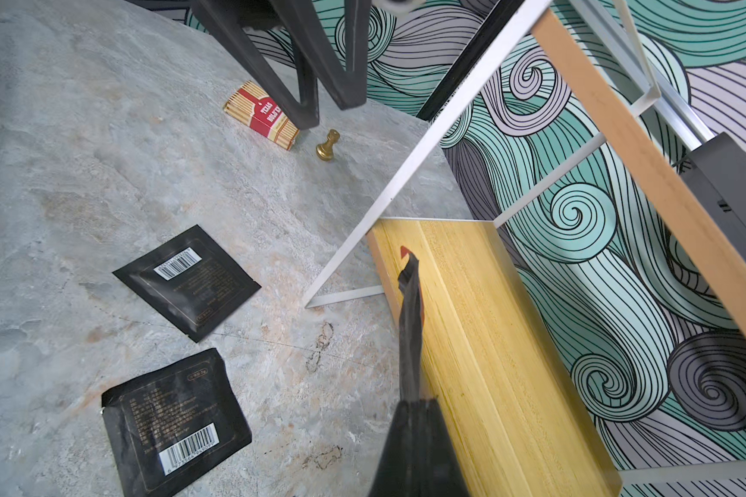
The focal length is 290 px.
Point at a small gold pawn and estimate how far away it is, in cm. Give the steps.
Position in the image: (326, 148)
Endpoints: (322, 159), (332, 128)
Apparent size = sqrt((332 - 322)^2 + (159 - 128)^2) = 33 px
Physical size: about 4.8 cm
Depth = focal length * physical size / apparent size = 290 * 4.8 / 33 = 42.2 cm
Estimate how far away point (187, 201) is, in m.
0.315
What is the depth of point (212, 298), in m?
0.287
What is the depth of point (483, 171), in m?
0.696
